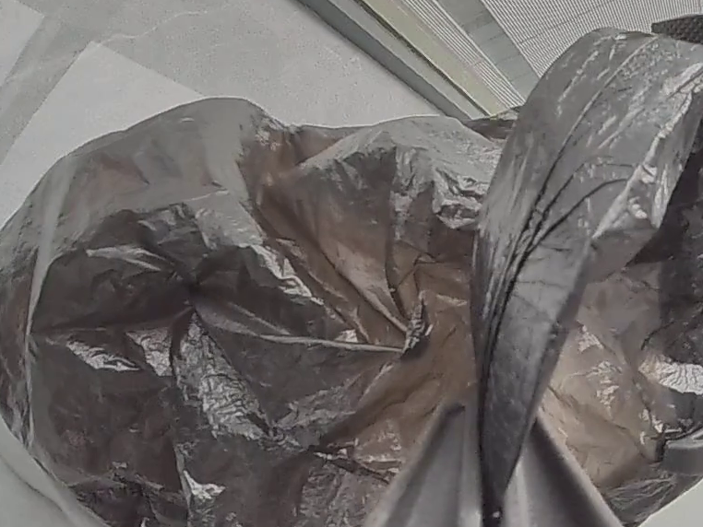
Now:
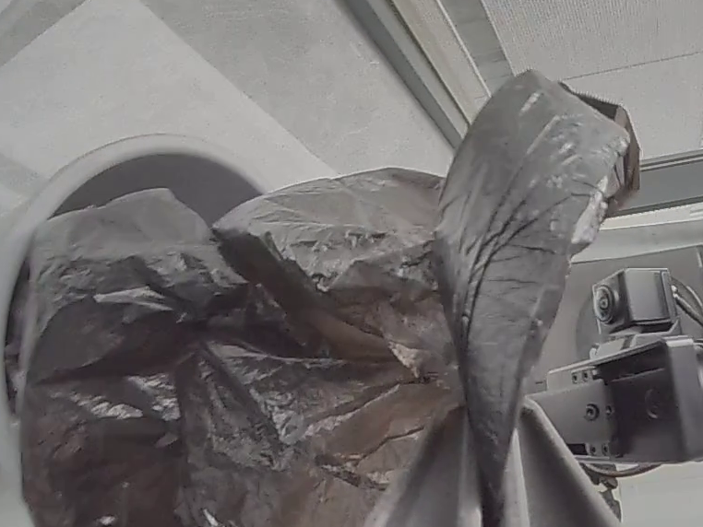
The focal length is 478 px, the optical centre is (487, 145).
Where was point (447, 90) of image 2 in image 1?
[435, 67]
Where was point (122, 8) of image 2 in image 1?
[94, 77]
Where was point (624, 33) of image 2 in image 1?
out of view
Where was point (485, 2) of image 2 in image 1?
out of view
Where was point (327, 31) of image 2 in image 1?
[308, 38]
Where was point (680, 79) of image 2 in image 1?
out of view
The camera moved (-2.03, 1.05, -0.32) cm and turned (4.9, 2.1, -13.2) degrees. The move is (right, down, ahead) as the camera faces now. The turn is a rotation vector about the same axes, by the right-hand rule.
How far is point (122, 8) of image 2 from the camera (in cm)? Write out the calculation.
Same point in image 1: (94, 77)
Lens distortion: too large to triangulate
Estimated depth ≈ 42.3 cm
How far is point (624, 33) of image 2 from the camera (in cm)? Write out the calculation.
Same point in image 1: out of view, so can't triangulate
Estimated depth ≈ 109.4 cm
